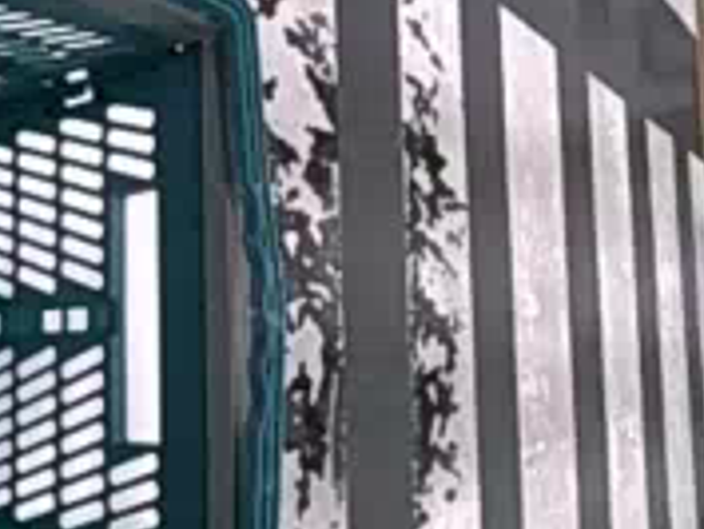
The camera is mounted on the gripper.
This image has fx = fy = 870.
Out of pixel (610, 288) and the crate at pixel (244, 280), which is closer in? the crate at pixel (244, 280)
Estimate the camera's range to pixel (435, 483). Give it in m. about 2.41m
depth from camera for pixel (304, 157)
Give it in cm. about 197cm
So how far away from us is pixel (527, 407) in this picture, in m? about 3.03m
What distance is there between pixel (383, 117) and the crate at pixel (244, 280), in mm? about 2030mm
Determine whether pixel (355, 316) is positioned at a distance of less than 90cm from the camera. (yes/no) no
